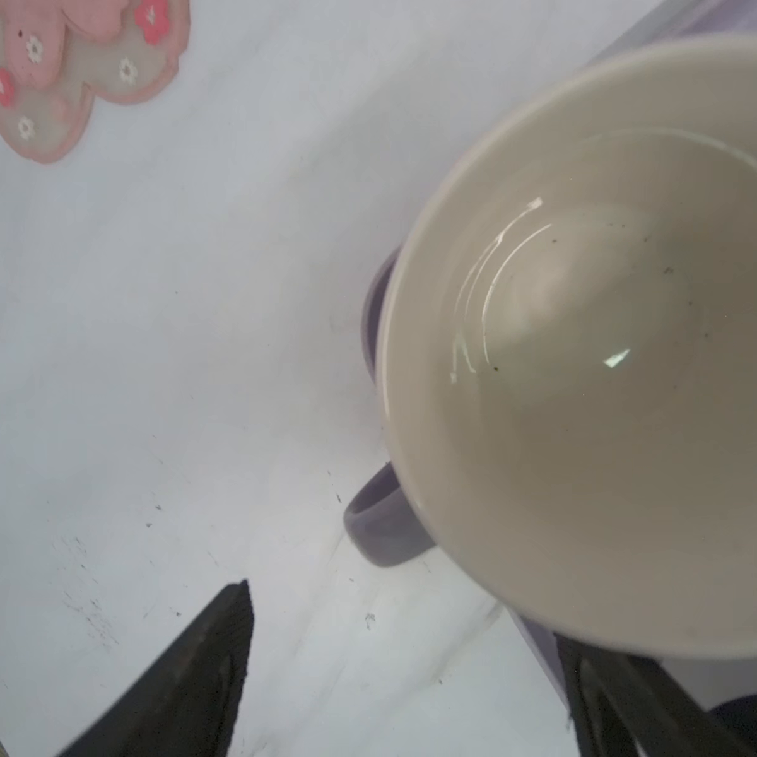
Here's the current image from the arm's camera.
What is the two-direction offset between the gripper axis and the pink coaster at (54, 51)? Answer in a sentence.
It's 15.4 cm left and 12.1 cm up in the gripper's frame.
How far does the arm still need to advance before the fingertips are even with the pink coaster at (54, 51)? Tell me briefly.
Roughly 16.3 cm.
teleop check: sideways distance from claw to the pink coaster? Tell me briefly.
Should be 15.4 cm left.
